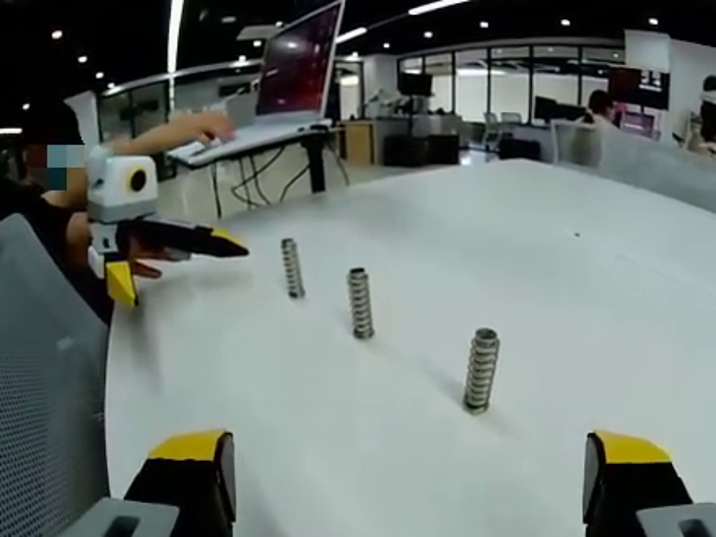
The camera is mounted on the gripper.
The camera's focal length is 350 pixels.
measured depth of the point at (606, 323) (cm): 24.5
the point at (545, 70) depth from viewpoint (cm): 412.8
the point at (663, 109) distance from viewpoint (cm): 186.8
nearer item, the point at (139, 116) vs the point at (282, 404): point at (282, 404)
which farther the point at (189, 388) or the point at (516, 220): point at (516, 220)
